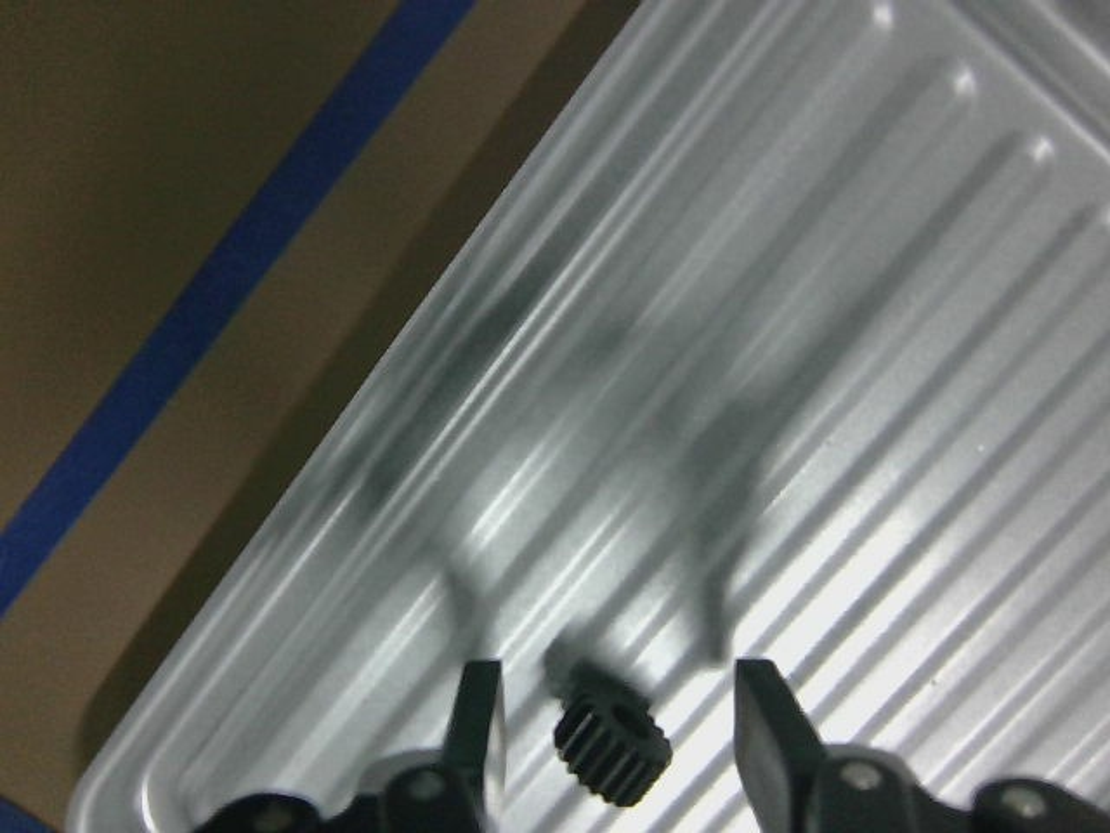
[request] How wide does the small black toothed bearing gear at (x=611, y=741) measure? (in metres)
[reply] 0.022
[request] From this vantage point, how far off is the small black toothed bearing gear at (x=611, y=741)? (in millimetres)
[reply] 149
